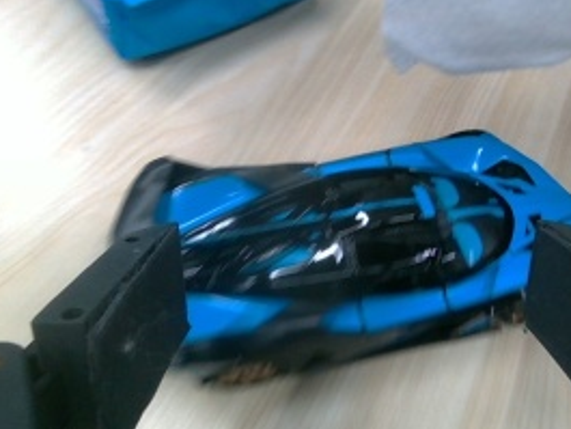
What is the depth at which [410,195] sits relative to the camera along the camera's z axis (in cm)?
14.0

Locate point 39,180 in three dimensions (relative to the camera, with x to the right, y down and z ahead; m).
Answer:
(-0.098, -0.014, 0.191)

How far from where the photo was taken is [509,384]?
0.138 m

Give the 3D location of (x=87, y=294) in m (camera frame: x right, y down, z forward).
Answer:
(-0.027, 0.011, 0.066)

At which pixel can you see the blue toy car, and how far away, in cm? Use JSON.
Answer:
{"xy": [350, 246], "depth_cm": 13.1}

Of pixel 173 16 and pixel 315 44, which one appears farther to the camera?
pixel 315 44

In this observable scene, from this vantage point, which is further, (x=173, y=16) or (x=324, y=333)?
(x=173, y=16)

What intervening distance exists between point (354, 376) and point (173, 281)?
0.258ft

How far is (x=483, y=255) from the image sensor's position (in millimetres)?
135

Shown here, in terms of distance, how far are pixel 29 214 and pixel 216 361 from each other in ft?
0.343

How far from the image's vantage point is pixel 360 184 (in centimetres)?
14.1

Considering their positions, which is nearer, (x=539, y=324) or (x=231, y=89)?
(x=539, y=324)

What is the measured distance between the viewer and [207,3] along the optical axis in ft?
0.722

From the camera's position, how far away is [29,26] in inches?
9.96

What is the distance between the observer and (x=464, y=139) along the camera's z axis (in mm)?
166

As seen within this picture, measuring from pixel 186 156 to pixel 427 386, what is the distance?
0.128m

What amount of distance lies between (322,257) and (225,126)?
0.324 ft

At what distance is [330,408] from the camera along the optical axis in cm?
13.6
